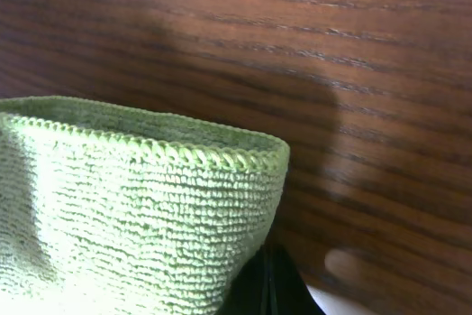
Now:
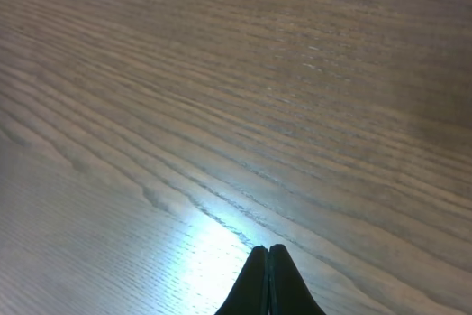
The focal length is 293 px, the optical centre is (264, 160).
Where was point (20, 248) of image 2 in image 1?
out of view
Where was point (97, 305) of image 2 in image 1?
out of view
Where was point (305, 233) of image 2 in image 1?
out of view
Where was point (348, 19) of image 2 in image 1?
out of view
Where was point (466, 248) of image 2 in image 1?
out of view
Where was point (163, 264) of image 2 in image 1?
out of view
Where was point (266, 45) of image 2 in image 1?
out of view
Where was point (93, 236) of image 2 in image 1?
out of view
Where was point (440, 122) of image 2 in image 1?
out of view
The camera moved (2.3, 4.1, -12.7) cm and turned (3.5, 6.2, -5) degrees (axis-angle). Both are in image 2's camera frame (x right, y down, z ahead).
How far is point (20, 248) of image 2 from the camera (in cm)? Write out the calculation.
Match in image 1: out of view, so can't triangulate
Depth by eye ≈ 28.7 cm
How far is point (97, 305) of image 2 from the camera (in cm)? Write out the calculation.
Match in image 1: out of view, so can't triangulate
Depth by eye ≈ 26.1 cm
